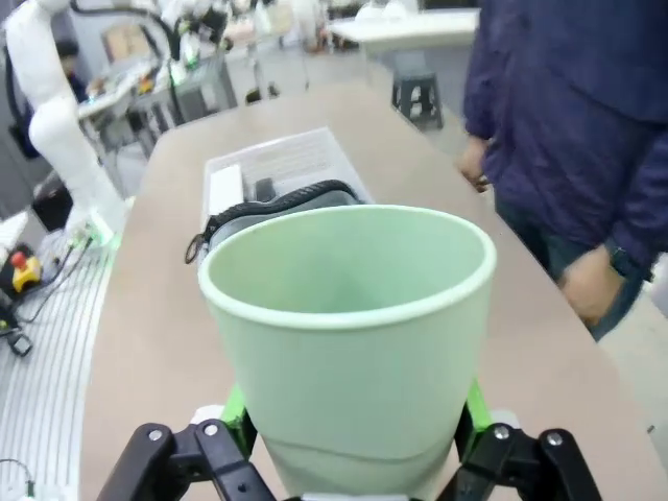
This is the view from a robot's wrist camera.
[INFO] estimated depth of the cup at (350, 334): 2.7 inches
